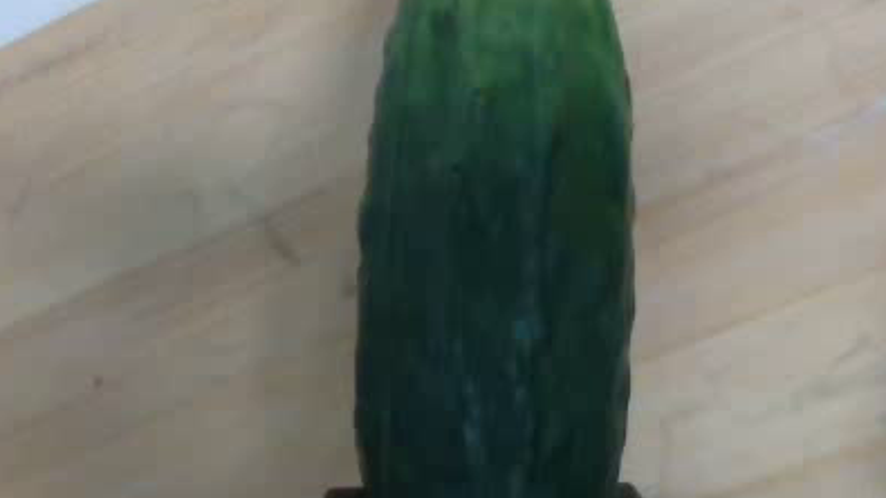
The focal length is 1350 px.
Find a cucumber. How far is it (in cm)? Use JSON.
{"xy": [496, 214], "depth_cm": 15.5}
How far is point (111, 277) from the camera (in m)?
0.217
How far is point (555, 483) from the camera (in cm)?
16.2
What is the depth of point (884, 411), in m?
0.197
